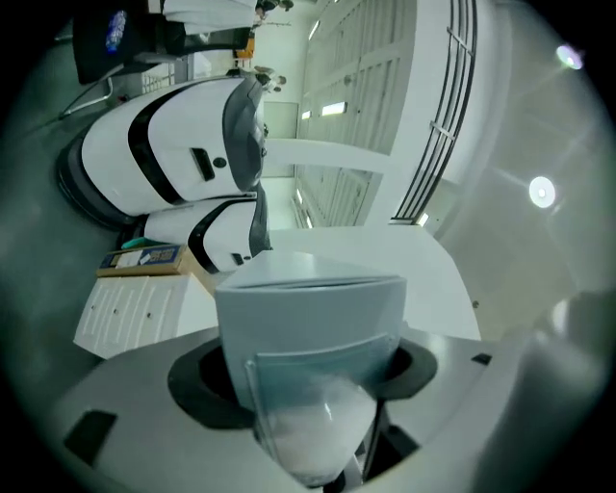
Quick one: depth of the surface at (x=284, y=245) (cm)? Round it. Say it as you would aloud. -> one hundred fifty-eight centimetres
Estimate the camera's range to the surface at (x=436, y=226). In cm, please. Round it. Say it as you would aloud. -> two hundred fifty centimetres
Who is nearer to the camera, the surface at (x=397, y=217) or the surface at (x=277, y=230)? -> the surface at (x=277, y=230)
I want to know how far the surface at (x=411, y=210) is from the camera. In cm, please. Round it. Say it as you would aloud. -> two hundred forty centimetres
Say the depth of the surface at (x=313, y=182). In cm, please. Round it. Say it as you would aloud. -> four hundred two centimetres
Estimate the distance between the camera and the surface at (x=237, y=314). In cm, please. Round it. Say it as you would aloud. -> five centimetres
Measure the surface at (x=411, y=210) to the surface at (x=284, y=245), straight line. In cm, please. Round it. Say it as you would aloud. -> two hundred fifty-one centimetres
